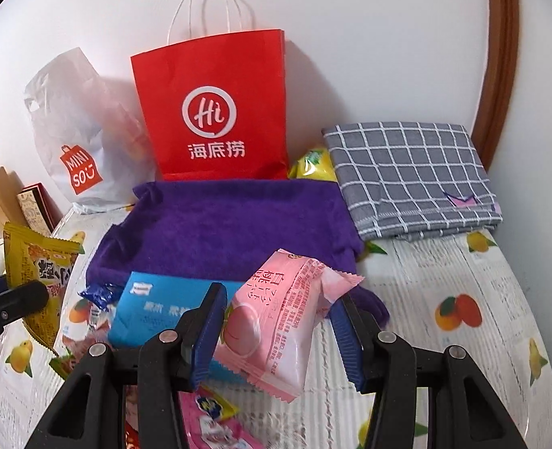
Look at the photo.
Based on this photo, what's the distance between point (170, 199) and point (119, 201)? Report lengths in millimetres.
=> about 115 millimetres
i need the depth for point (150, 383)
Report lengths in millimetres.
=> about 52 millimetres
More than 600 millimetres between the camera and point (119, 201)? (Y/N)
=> N
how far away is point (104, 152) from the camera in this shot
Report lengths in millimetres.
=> about 328 millimetres
